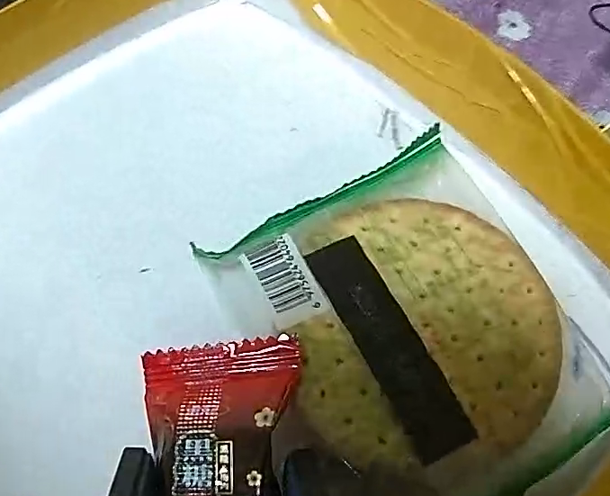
farther object (point (310, 122) | point (250, 482)) = Point (310, 122).
depth of point (524, 474) = 117 mm.
point (102, 29) compared to point (506, 59), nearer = Point (506, 59).
